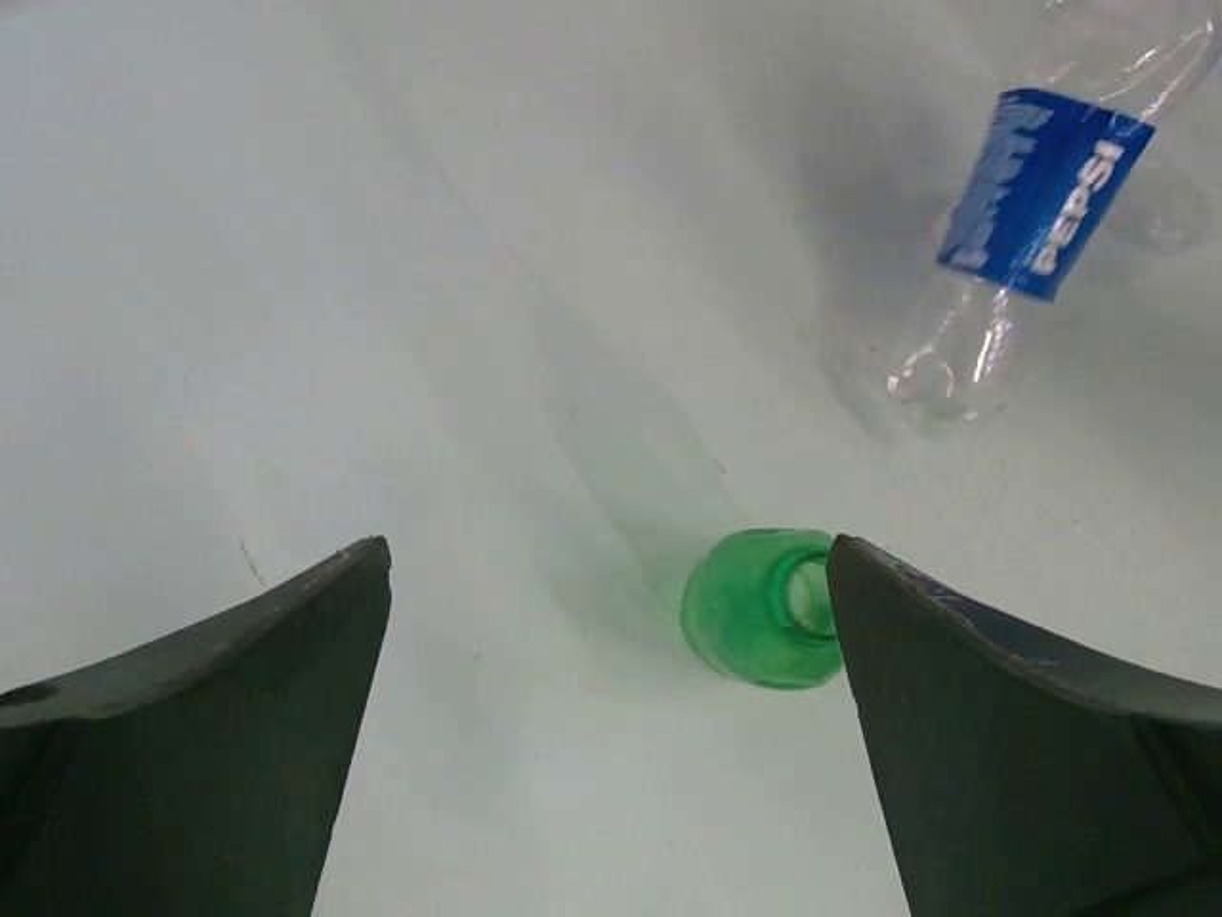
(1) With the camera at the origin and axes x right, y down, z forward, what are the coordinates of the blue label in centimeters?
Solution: 18.4, -12.9, 30.8
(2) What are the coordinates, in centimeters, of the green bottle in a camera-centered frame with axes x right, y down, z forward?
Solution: 4.3, 4.8, 23.1
